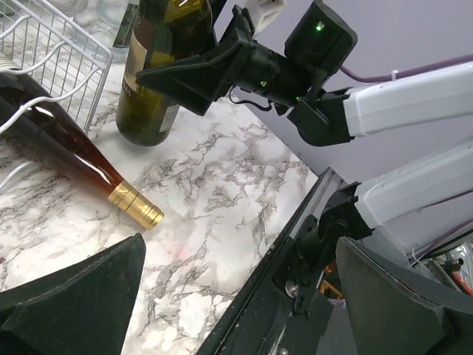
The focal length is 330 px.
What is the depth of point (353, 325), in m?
0.127
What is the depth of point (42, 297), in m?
0.080
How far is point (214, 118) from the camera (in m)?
0.650
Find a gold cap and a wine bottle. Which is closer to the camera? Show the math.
Gold cap: at (125, 197), depth ≈ 37.7 cm
Wine bottle: at (171, 28), depth ≈ 32.6 cm
Compare the depths: 32.6 < 37.7
Answer: wine bottle
